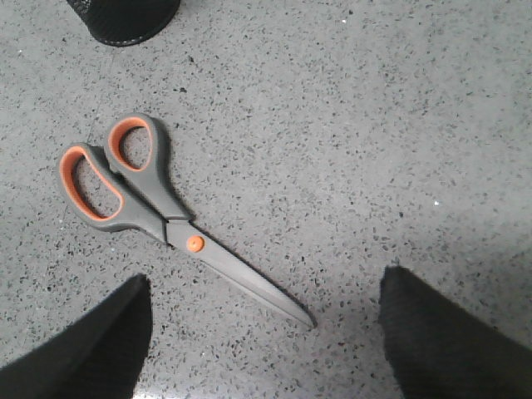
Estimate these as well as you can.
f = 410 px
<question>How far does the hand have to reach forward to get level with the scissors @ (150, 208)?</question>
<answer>5.4 inches</answer>
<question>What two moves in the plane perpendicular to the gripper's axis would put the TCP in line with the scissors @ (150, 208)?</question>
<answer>left: 2.8 inches and down: 1.1 inches</answer>
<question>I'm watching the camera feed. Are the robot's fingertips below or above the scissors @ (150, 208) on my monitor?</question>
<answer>below</answer>
